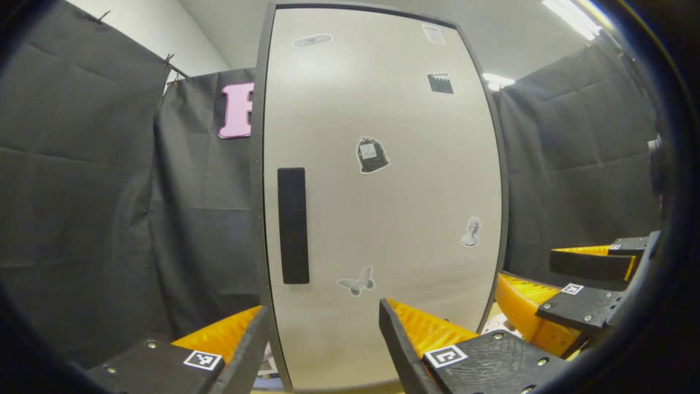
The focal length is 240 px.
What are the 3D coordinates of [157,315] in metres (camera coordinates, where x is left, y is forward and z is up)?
(0.789, 0.627, -0.616)

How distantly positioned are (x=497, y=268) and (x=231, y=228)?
89.8 centimetres

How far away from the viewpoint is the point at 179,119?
858 mm

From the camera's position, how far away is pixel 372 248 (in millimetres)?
298

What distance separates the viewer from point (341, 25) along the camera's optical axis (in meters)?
0.301

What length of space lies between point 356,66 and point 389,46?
0.087 m

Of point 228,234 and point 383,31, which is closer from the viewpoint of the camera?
point 383,31

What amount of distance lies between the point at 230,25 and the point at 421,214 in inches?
112.10

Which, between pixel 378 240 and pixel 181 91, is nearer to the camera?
pixel 378 240

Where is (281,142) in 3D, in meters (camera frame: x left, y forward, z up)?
(0.085, 0.279, 0.078)

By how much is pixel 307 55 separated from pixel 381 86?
12.4 cm

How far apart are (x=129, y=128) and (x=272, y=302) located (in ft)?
3.378

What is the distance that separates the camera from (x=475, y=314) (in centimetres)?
33.9

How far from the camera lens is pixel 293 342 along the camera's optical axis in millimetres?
283

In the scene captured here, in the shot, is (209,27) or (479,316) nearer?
(479,316)

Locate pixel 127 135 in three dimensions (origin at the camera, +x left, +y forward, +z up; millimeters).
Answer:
(931, 622, 282)

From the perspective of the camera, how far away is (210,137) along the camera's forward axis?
90.6 cm

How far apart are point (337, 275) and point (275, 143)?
0.683 feet

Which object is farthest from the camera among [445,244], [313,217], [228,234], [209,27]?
[209,27]

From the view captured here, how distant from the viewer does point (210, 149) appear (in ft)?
2.932

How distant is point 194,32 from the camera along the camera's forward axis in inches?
57.12

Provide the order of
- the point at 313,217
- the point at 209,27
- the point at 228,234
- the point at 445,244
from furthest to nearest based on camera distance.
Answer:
the point at 209,27 > the point at 228,234 > the point at 445,244 > the point at 313,217

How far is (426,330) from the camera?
0.104 meters
